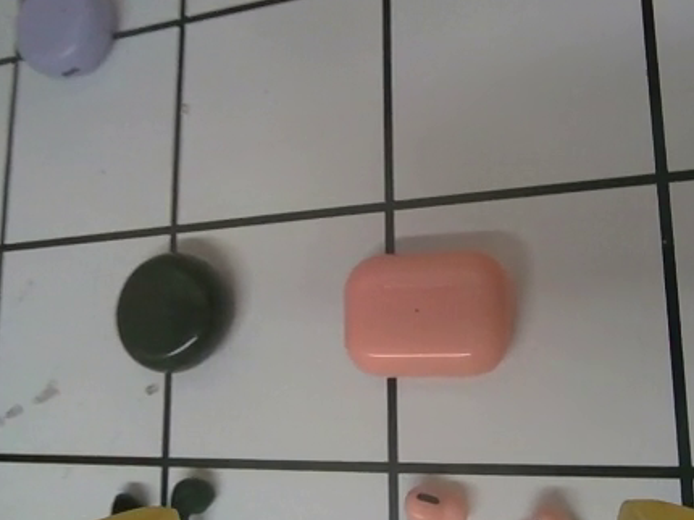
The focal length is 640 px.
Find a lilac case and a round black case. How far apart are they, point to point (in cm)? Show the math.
Lilac case: at (66, 25), depth ≈ 29.2 cm
Round black case: at (175, 309), depth ≈ 25.5 cm
Offset in the image plane ≈ 14.6 cm
Depth offset = 29.2 − 25.5 = 3.7 cm
Straight-line distance = √(offset in the image plane² + depth offset²) = √(14.6² + 3.7²) = 15.1 cm
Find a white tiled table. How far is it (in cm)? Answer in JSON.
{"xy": [546, 102], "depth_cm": 23.8}
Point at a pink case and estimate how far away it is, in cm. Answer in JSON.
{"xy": [430, 312], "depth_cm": 22.0}
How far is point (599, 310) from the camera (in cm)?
22.2
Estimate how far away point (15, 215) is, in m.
0.31
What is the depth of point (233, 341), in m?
0.26
